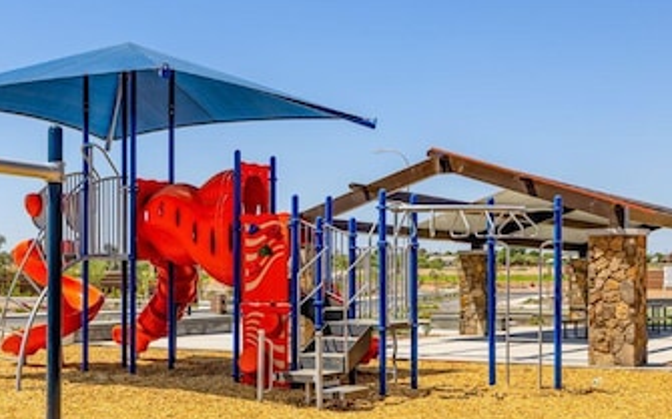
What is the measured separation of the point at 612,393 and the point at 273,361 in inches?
163

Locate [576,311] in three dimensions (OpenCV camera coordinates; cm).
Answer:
(551, 238, 2171)

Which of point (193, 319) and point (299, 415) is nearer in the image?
point (299, 415)

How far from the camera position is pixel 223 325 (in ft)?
80.4

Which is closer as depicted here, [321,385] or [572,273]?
[321,385]

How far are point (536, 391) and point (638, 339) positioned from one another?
369 centimetres

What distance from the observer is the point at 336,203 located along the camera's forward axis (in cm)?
1691

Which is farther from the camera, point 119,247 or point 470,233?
point 470,233

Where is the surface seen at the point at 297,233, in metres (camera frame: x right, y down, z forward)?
(-0.47, 0.29, 11.12)

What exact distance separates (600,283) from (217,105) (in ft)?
22.0

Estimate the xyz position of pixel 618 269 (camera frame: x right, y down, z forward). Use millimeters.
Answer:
(4349, 949, 14690)

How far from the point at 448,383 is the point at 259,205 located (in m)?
3.45

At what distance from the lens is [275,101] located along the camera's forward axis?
14.5m

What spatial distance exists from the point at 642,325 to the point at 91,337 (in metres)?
11.0

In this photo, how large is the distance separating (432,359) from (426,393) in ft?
15.5

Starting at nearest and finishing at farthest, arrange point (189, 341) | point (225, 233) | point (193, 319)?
point (225, 233)
point (189, 341)
point (193, 319)

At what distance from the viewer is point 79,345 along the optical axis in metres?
17.5

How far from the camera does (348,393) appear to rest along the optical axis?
11.2m

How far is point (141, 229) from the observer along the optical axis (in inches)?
494

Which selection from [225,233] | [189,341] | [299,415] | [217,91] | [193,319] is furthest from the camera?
[193,319]

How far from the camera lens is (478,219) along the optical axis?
795 inches

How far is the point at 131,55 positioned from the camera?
12.3 metres

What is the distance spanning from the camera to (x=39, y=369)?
43.0ft
